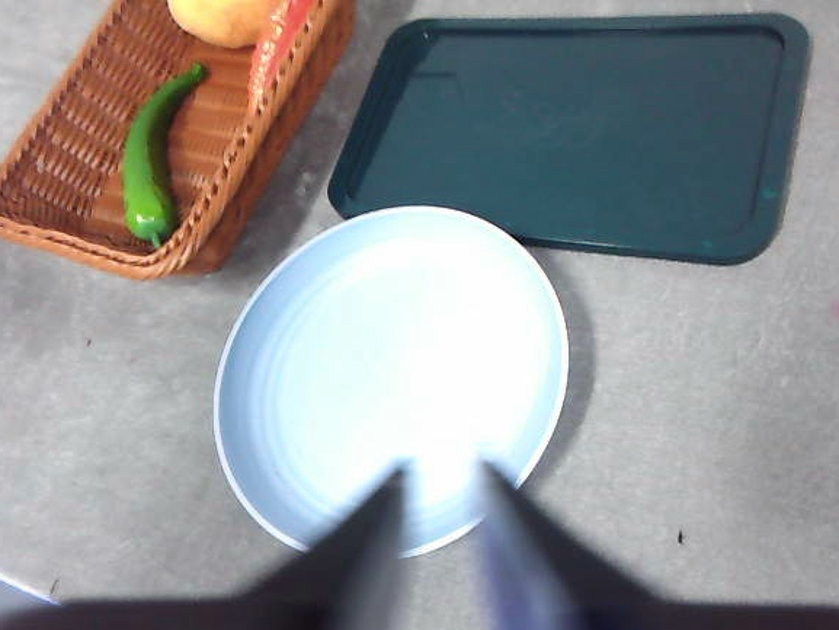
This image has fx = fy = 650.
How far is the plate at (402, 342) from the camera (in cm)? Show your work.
Real size ≈ 19.6 cm
Edge pixels: (218, 370), (565, 389)
Size in the image = √((565 - 218)² + (389 - 370)²) = 348 px
Depth = focal length · real size / size in the image = 650 · 19.6 / 348 = 36.6 cm
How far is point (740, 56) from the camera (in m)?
0.378
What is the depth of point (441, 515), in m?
0.330
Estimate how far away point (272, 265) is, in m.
0.427
